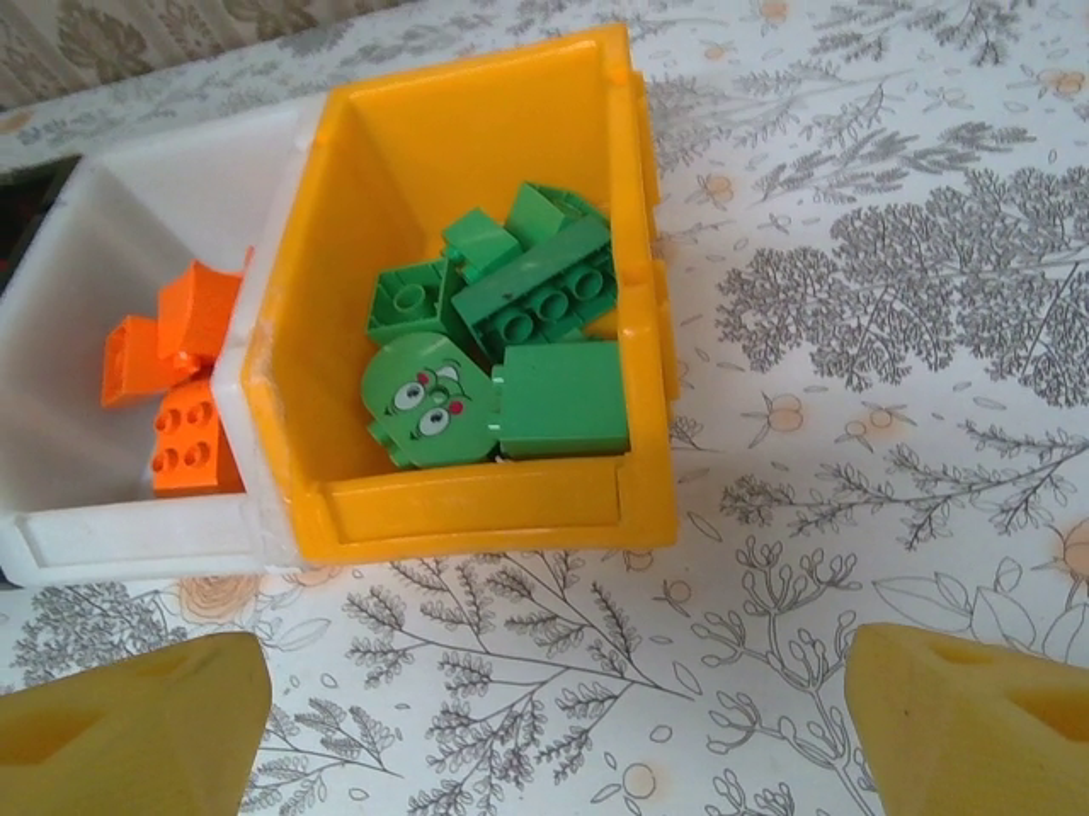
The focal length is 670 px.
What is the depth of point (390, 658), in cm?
22.2
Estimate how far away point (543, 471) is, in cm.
19.0
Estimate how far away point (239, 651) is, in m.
0.087
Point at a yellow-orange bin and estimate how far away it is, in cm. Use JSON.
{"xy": [417, 148], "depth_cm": 26.9}
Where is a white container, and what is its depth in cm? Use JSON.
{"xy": [148, 204], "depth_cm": 29.7}
